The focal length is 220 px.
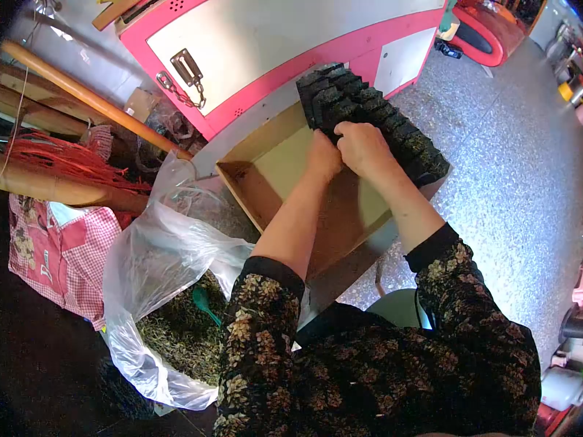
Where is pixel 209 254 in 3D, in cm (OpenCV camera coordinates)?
(-12.5, 5.4, 32.1)

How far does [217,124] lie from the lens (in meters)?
0.49

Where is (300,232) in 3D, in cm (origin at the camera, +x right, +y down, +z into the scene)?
(1.1, 1.8, 28.3)

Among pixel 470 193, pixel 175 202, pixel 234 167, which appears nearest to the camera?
pixel 175 202

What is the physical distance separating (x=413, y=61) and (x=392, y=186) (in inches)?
42.29

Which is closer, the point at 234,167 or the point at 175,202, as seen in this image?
the point at 175,202

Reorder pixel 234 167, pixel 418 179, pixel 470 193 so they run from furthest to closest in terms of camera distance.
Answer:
pixel 470 193 → pixel 234 167 → pixel 418 179

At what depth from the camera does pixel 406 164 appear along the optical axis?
1.082 feet

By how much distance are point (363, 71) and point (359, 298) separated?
3.056 feet

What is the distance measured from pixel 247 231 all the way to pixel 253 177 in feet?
0.46

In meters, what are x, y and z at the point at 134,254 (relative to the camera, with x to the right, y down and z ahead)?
(-0.308, 0.070, 0.355)

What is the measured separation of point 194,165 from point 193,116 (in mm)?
123

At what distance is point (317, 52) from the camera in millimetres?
503

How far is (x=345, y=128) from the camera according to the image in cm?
30.4

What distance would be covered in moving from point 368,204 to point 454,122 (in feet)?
3.87

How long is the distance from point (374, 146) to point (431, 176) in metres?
0.13

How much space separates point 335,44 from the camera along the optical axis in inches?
19.68

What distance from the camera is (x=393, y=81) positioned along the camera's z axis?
911 millimetres

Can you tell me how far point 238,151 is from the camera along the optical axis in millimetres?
414

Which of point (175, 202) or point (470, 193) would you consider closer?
point (175, 202)

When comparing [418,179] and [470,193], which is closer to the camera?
[418,179]

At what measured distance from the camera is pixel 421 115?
104.6 cm

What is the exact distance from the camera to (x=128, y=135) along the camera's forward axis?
0.64m
